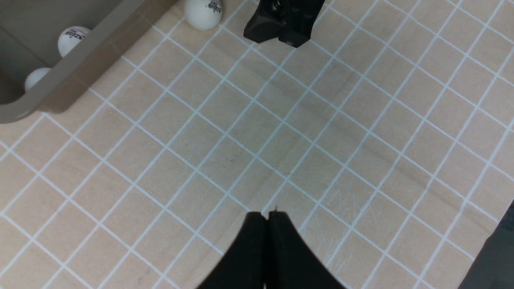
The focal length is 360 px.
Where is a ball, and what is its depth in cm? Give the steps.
Position in the image: (209, 16)
Edge pixels: (185, 15), (221, 15)
Size in pixels = 221 − 185 = 36 px
True size ≈ 3.8 cm
Distance from the camera = focal length × true size ÷ size in pixels = 360 × 3.8 ÷ 36 = 38.0 cm
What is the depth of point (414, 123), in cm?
38.3
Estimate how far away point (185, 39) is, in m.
0.387
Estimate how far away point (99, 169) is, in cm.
35.0
